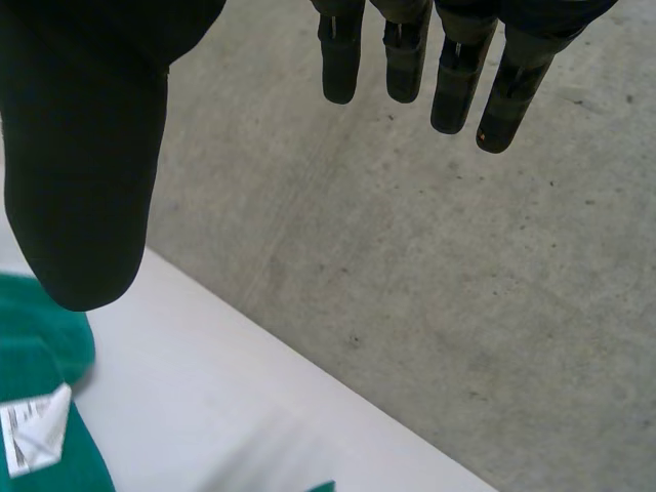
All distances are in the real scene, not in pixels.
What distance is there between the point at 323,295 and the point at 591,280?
1.345 feet

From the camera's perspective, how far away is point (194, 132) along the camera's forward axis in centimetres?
76.5

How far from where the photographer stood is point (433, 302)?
64.8 centimetres

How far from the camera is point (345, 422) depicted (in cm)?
60.3

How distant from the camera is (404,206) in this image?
65.8 centimetres

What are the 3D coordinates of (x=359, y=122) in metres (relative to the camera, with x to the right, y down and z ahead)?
(0.058, -0.201, 0.676)

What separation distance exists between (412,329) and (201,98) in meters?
0.57

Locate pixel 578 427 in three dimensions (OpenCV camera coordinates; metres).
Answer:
(0.377, 0.275, 0.592)

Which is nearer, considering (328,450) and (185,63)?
(328,450)

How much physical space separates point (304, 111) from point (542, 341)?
0.53 meters

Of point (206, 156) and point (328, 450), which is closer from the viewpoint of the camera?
point (328, 450)

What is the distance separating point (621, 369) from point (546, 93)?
0.42m

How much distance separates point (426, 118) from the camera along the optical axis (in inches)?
25.37

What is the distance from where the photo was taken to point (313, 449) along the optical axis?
1.697 ft

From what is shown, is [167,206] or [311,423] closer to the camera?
[311,423]

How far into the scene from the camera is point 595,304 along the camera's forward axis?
1.912 feet

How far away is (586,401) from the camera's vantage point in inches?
23.17

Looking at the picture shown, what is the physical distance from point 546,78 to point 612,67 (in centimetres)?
8.4

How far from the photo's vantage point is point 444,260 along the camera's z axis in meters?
0.64

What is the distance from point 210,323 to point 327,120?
1.289ft

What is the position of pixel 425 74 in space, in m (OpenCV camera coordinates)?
(0.162, -0.268, 0.641)
